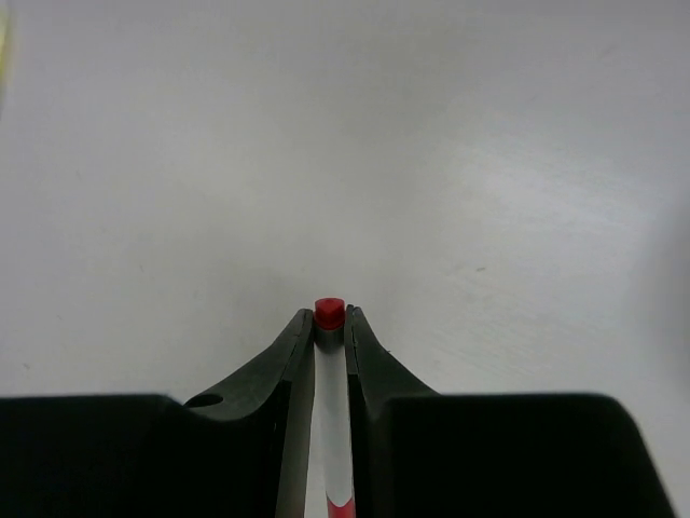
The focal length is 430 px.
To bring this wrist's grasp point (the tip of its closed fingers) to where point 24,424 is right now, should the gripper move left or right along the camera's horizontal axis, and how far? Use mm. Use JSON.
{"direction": "left", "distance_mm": 20}

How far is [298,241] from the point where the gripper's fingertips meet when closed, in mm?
136

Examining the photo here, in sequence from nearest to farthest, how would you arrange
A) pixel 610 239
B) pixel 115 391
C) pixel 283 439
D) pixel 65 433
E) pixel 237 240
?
pixel 65 433 → pixel 283 439 → pixel 610 239 → pixel 237 240 → pixel 115 391

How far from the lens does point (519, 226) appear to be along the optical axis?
0.830 ft

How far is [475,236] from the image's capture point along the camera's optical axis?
0.846 ft

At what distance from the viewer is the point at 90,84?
0.983 ft

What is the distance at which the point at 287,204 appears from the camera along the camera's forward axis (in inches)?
10.95

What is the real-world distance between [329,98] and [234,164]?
0.076 metres

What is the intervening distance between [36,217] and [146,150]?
0.103 m

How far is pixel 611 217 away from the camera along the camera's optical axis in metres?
0.244

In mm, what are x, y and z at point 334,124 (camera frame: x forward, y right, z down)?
(270, -8, -87)

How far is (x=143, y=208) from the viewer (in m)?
0.297

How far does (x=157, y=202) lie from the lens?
0.295 meters

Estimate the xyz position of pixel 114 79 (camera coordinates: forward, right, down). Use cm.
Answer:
(29.6, -16.3, -12.8)

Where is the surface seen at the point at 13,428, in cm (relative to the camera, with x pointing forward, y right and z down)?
(3.2, -2.6, 1.3)

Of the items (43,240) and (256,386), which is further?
(43,240)

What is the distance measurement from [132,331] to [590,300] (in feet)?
0.994

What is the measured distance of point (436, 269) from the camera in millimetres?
263

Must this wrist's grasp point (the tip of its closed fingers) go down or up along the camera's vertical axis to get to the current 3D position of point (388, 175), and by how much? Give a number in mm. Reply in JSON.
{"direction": "up", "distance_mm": 73}

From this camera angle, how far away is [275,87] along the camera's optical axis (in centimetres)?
27.6

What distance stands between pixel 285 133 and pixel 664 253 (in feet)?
0.778

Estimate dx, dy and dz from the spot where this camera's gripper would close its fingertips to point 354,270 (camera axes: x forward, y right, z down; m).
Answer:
(0.123, 0.010, -0.014)

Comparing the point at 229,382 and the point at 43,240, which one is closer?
the point at 229,382

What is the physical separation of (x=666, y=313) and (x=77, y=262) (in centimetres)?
38.7

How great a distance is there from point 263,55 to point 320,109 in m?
0.053

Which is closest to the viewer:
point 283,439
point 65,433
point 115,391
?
point 65,433
